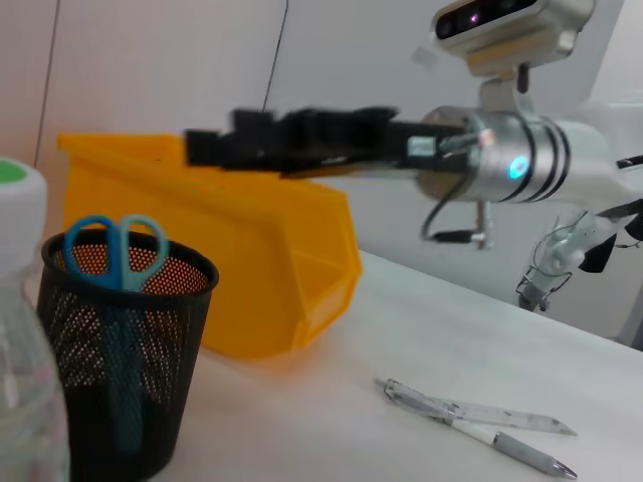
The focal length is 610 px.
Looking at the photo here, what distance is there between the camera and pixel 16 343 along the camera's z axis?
5.08 inches

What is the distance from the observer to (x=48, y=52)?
18.92 inches

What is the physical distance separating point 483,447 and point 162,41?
0.467 meters

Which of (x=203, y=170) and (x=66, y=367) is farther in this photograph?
(x=203, y=170)

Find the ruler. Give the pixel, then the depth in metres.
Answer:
(481, 409), 0.474 metres

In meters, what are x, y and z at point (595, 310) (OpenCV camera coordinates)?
(1.068, 0.257, 2.353)

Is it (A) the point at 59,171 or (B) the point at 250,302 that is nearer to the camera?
(B) the point at 250,302

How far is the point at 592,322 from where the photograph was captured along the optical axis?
2364 millimetres

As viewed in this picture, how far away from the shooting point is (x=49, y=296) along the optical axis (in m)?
0.283

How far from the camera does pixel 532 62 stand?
0.325 metres

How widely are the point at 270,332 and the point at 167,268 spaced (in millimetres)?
104

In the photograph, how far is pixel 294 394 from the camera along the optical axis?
1.396 feet

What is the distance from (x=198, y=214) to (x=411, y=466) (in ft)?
0.698

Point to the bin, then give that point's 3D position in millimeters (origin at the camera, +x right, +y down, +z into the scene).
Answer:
[251, 251], at (-42, 5, 409)

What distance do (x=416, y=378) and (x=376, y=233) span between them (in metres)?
0.370

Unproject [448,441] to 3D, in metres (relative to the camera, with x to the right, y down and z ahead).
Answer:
(0.091, 0.135, 0.420)

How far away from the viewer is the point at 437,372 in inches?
20.60

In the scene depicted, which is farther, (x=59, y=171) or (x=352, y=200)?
(x=352, y=200)

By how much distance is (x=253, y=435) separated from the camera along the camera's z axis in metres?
0.368

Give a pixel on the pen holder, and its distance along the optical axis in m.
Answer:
(121, 331), 0.279 m
